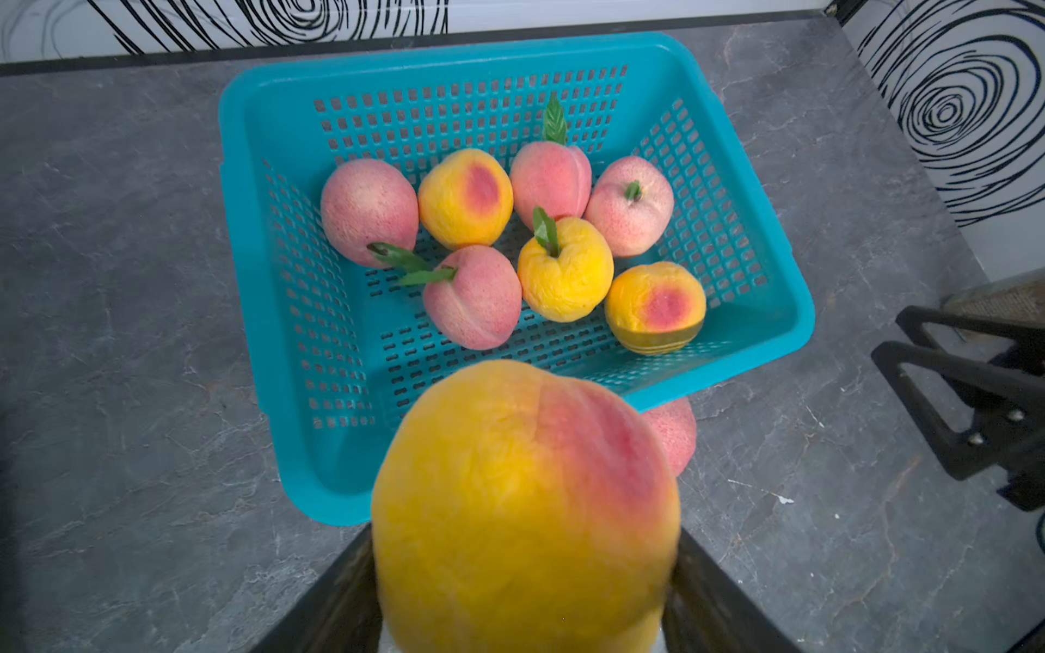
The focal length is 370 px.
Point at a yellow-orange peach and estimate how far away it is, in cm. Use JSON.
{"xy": [526, 508], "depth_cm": 6.7}
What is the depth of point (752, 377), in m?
0.361
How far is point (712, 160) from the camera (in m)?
0.297
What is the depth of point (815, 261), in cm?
41.5
